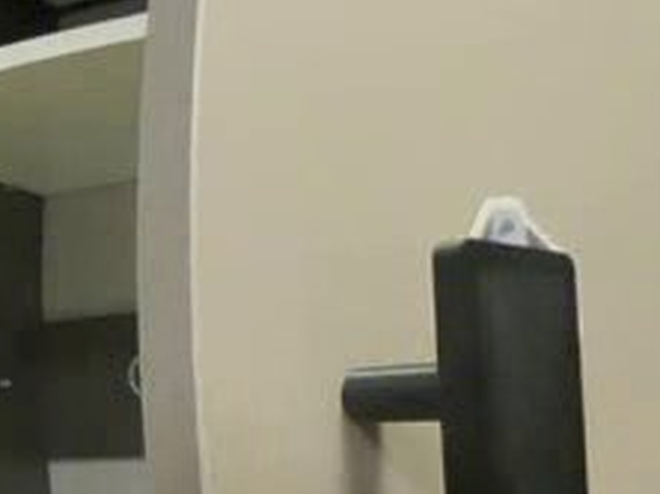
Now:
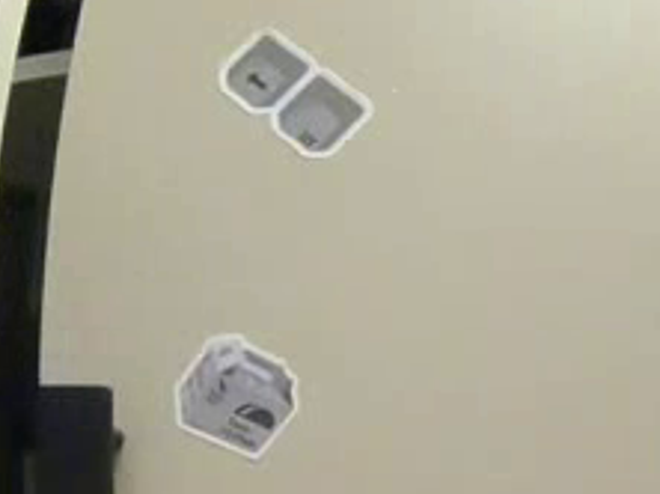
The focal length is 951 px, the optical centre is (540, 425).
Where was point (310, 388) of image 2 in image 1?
hidden
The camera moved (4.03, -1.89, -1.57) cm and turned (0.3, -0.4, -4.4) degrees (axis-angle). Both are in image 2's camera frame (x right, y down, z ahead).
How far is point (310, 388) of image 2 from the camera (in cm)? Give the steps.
In image 1: hidden, so can't triangulate
Depth by eye ≈ 33.5 cm
